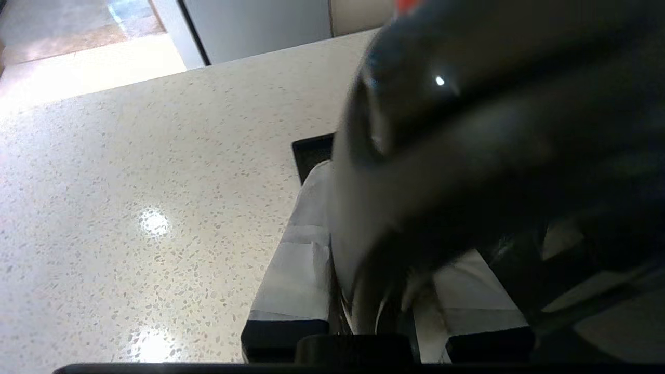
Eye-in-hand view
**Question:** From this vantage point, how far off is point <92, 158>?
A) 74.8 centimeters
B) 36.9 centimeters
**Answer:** B

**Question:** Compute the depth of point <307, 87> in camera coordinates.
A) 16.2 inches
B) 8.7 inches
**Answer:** A

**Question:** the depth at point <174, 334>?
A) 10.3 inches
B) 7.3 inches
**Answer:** A

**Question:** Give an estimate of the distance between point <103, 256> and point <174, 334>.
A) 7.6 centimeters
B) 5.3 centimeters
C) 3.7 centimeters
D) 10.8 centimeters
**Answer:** D

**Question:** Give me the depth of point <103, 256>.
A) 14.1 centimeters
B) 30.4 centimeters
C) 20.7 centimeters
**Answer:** B

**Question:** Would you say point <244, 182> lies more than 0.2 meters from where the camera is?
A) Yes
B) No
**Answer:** A

